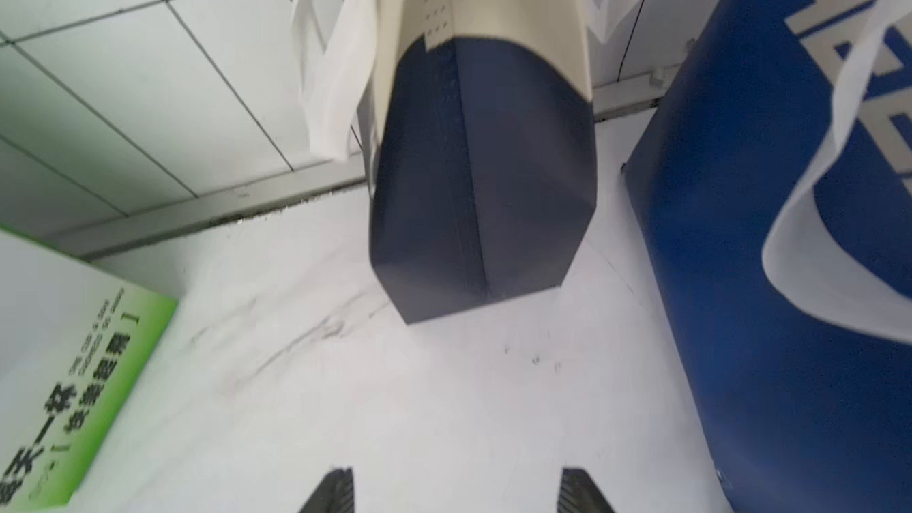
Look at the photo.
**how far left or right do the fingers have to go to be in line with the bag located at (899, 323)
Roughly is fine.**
right: 5 inches

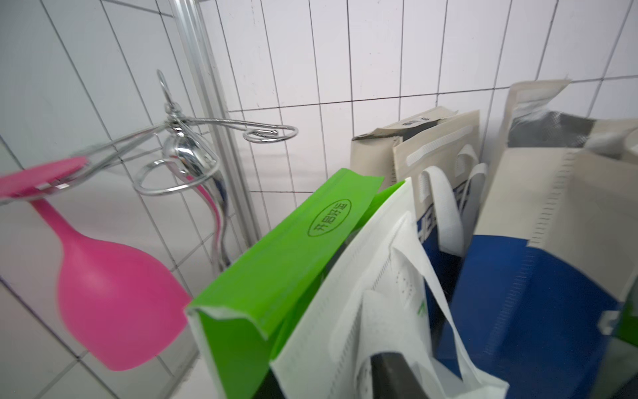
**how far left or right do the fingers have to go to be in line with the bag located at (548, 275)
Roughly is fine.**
right: 7 inches

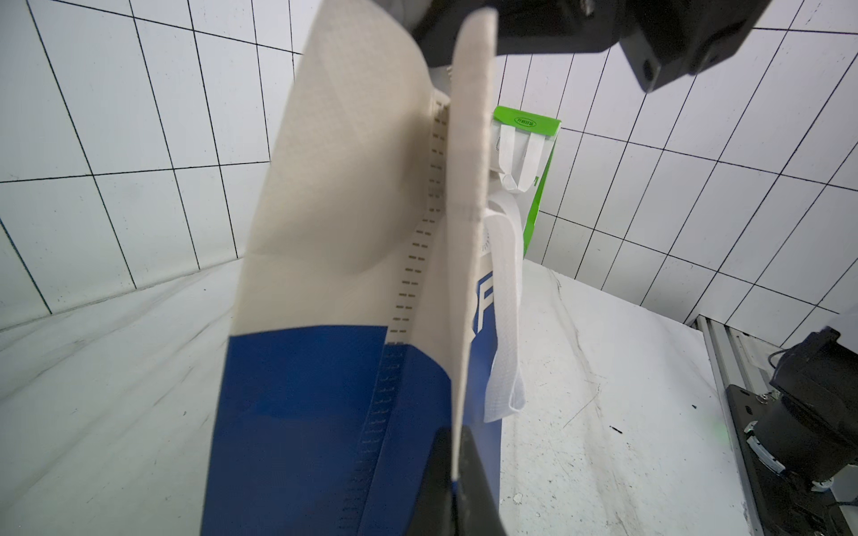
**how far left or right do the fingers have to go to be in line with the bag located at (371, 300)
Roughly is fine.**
left: 1 inch

